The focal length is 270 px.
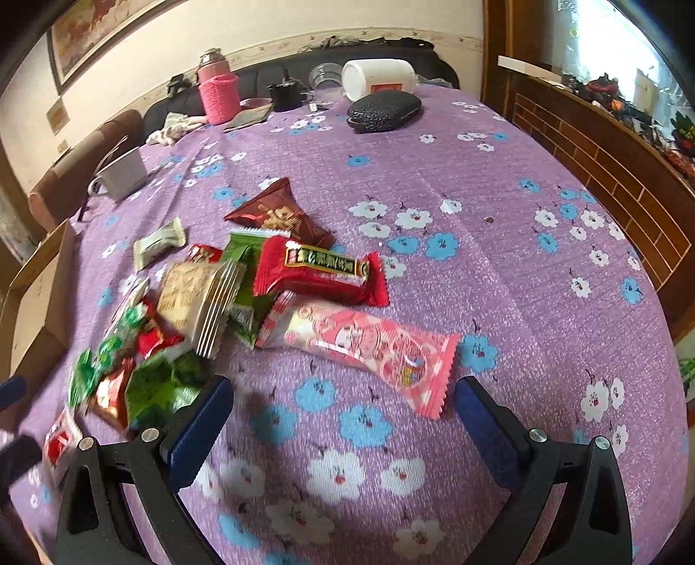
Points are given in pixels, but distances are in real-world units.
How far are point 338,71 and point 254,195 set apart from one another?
0.377 meters

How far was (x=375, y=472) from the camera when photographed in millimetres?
95

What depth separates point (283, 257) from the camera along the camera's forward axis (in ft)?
0.414

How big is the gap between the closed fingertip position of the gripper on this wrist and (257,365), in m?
0.046

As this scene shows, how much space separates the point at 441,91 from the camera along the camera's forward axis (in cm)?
40.9

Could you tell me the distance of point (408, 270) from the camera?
6.11 inches

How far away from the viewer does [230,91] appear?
394mm

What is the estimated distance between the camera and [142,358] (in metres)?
0.119

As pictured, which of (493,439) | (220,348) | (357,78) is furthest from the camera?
(357,78)

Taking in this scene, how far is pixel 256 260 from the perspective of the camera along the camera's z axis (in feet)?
0.435

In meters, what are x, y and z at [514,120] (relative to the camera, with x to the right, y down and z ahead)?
(0.799, -0.842, 0.840)

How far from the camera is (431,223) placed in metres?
0.177

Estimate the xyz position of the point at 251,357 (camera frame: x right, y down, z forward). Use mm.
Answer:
(-48, 30, 133)

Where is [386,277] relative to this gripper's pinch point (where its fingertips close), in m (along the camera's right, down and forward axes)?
(0.024, -0.050, 0.024)

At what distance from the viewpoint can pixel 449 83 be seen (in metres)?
0.808

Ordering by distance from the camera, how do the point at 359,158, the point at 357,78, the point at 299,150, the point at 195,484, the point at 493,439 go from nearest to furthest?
the point at 493,439 < the point at 195,484 < the point at 359,158 < the point at 299,150 < the point at 357,78

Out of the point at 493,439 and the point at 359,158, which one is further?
the point at 359,158

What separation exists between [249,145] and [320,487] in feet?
1.225

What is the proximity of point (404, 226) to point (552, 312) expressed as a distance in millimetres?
116

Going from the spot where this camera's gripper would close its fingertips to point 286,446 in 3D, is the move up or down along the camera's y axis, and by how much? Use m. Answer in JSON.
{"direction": "down", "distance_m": 0.029}

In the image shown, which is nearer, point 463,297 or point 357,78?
point 463,297

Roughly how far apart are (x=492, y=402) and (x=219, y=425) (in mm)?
105

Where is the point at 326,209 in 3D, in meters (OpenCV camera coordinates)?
(-0.013, -0.070, 0.198)

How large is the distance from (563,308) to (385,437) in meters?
0.134

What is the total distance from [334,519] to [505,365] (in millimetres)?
109

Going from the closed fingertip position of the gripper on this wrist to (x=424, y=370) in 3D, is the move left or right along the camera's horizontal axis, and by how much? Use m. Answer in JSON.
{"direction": "right", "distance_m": 0.032}
